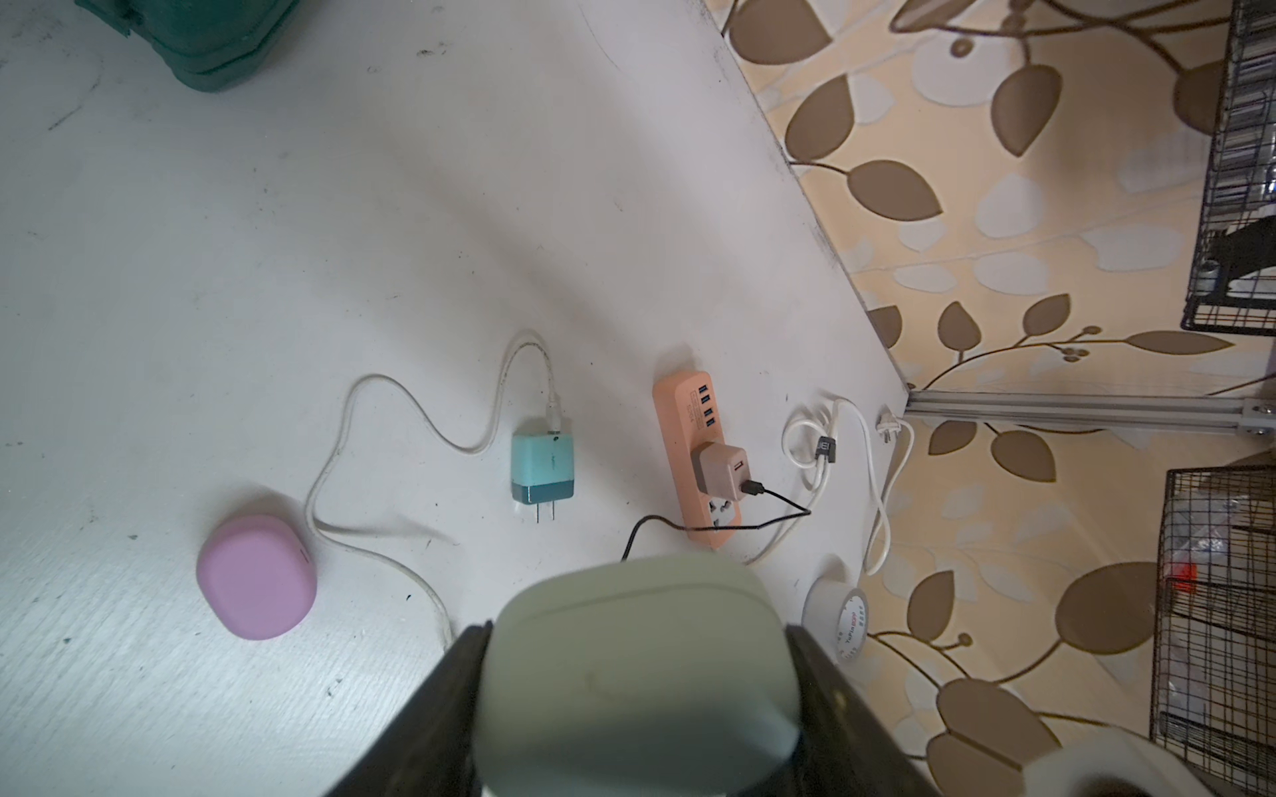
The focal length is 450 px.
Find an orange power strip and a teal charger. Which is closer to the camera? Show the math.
Orange power strip: pixel (684, 394), depth ≈ 39.4 cm
Teal charger: pixel (542, 463), depth ≈ 31.2 cm
Compare the depths: 31.2 < 39.4
Closer: teal charger
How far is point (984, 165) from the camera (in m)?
0.47
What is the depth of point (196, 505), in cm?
22.2
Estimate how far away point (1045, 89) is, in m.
0.40
